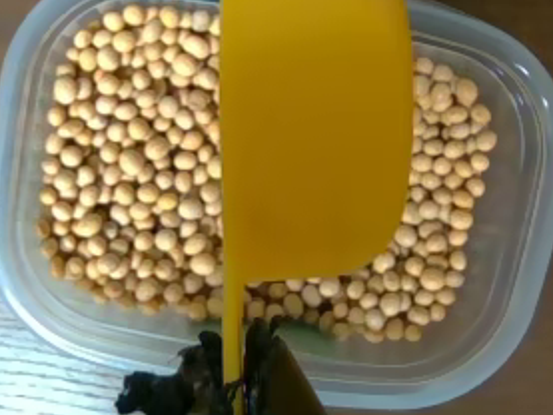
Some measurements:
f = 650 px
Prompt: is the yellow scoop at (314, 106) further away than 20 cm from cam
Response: no

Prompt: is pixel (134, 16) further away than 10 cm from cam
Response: yes

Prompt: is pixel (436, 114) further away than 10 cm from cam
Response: yes

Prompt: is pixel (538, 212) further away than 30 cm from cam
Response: no

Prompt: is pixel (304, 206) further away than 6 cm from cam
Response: yes

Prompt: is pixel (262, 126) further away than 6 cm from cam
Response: yes

